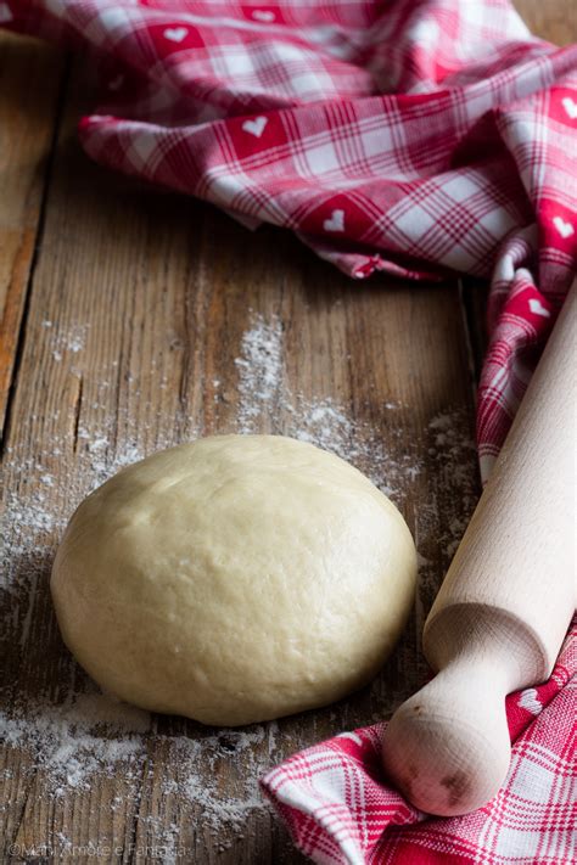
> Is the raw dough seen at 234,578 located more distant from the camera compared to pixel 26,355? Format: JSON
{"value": false}
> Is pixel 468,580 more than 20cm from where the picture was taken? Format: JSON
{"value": true}
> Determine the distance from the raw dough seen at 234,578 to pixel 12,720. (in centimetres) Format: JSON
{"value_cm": 10.1}
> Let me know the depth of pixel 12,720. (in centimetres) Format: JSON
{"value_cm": 61.1}
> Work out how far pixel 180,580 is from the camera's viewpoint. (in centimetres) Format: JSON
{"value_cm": 59.5}
